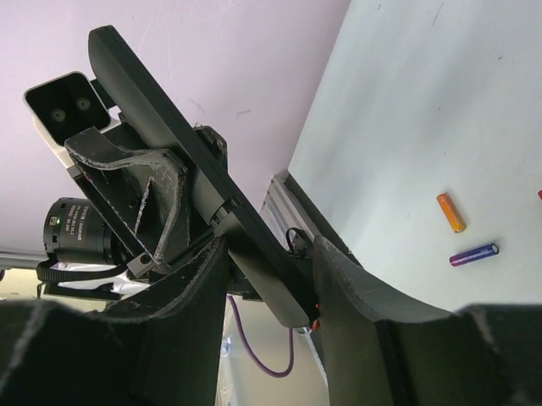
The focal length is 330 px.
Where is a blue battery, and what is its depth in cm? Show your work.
Pixel: (489, 249)
Opposite edges: (449, 262), (497, 248)
Span in pixels = √((497 - 449)² + (262 - 248)²) = 50 px
Real span ≈ 4.3 cm
Depth = focal length · real span / span in pixels = 330 · 4.3 / 50 = 28.4 cm
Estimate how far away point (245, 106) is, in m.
0.674
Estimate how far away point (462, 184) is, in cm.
32.3
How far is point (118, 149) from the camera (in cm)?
19.3
